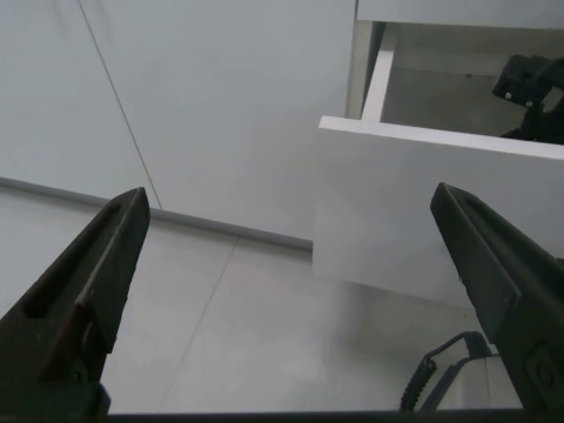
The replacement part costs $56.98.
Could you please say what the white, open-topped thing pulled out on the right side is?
It is an open drawer.
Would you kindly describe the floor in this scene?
The floor is pale and smooth, with a thin line running across it like a tile joint.
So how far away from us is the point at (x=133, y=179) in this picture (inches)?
30.5 inches
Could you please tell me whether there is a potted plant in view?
No, there isn't.
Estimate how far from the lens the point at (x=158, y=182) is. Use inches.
29.9 inches
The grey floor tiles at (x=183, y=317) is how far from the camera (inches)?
30.3 inches
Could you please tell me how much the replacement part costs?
The replacement part costs $56.98.
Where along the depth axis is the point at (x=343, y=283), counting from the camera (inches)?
31.7 inches
